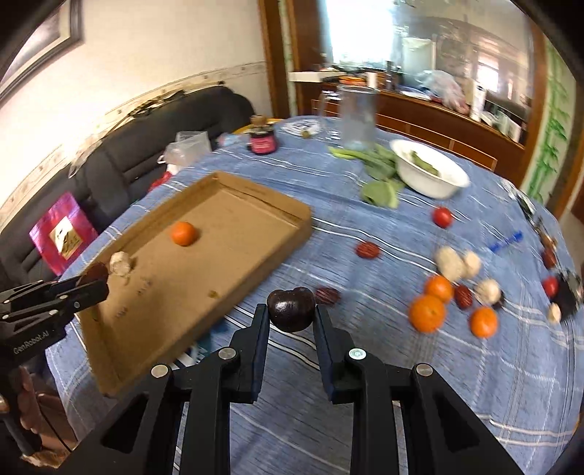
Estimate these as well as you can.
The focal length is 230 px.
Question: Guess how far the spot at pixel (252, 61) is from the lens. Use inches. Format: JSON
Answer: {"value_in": 46.7}

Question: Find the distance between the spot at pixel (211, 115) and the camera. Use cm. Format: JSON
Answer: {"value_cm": 105.5}

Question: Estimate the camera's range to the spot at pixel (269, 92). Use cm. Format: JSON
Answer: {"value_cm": 138.0}

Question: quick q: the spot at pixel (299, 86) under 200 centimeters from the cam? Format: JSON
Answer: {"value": true}

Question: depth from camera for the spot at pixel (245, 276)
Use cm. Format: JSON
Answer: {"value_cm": 20.5}

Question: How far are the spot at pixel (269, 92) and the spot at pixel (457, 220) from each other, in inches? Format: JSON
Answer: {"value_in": 65.0}

